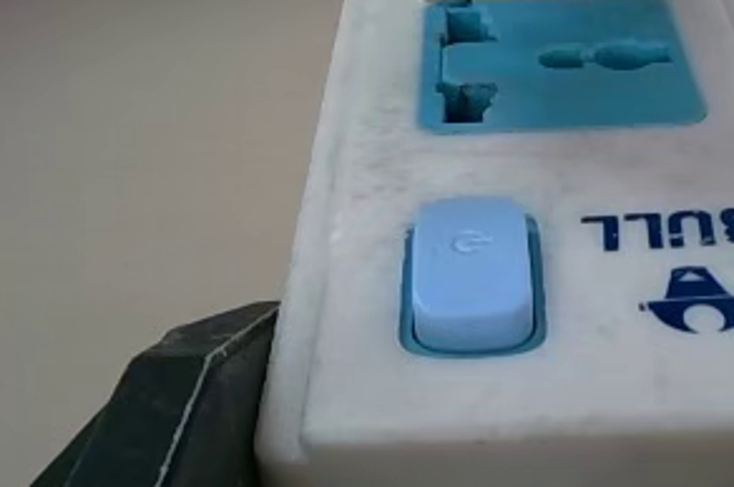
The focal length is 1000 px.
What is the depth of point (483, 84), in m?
0.116
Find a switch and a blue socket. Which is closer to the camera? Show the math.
Switch: pixel (466, 274), depth ≈ 8.8 cm
Blue socket: pixel (564, 64), depth ≈ 12.3 cm
Comparison: 8.8 < 12.3
Answer: switch
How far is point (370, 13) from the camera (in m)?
0.134
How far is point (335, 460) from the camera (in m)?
0.078
